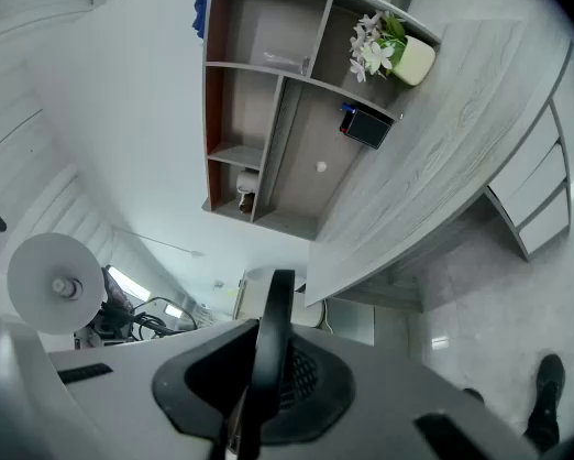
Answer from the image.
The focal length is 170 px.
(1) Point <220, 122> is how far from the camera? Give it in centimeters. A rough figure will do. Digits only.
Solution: 56
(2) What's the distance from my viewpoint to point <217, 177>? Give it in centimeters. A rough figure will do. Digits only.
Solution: 70
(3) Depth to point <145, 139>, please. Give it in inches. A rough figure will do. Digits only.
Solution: 25
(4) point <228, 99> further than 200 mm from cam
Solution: yes
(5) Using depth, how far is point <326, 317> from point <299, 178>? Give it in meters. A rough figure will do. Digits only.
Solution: 1.14
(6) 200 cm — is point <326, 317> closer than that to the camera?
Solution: yes
